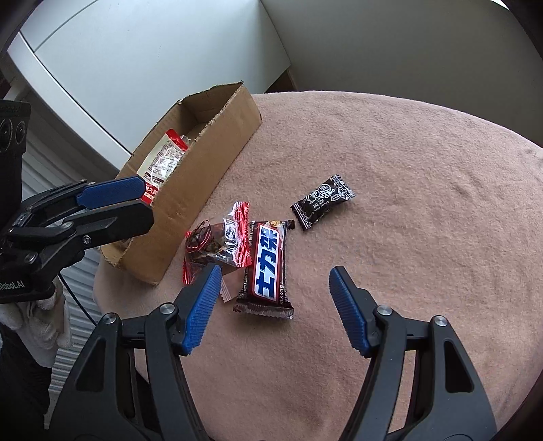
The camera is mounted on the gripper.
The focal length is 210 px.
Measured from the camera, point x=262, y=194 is 0.202 m away.
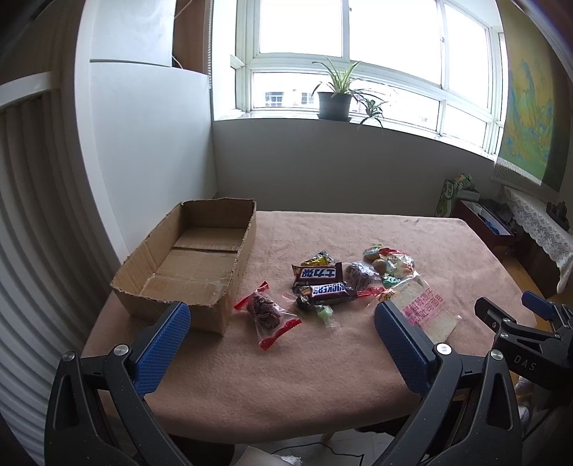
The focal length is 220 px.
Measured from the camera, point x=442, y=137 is 1.340 m away.
